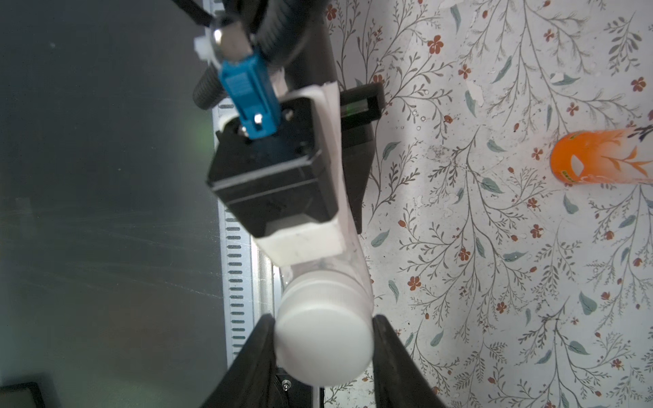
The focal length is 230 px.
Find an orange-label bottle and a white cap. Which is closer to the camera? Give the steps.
Orange-label bottle: at (579, 165), depth ≈ 25.2 cm
White cap: at (323, 327), depth ≈ 7.8 cm
Depths: 7.8 < 25.2
Closer: white cap
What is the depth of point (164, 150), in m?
0.29
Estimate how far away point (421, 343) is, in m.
0.32
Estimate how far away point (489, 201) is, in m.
0.29
